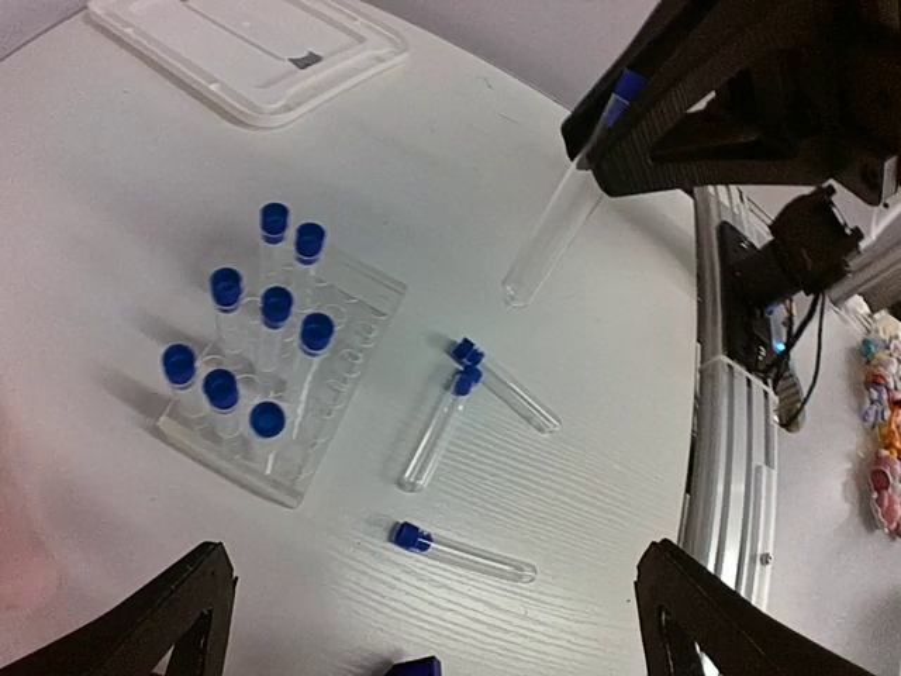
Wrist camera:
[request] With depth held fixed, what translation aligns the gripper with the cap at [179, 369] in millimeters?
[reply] Left: 92 mm, up: 9 mm.
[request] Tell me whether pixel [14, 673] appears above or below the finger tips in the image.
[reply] Below.
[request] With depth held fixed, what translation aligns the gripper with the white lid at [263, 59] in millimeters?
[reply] Left: 156 mm, up: 151 mm.
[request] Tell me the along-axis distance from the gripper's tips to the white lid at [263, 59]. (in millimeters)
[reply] 369 mm.
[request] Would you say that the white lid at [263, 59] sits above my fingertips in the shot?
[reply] Yes.
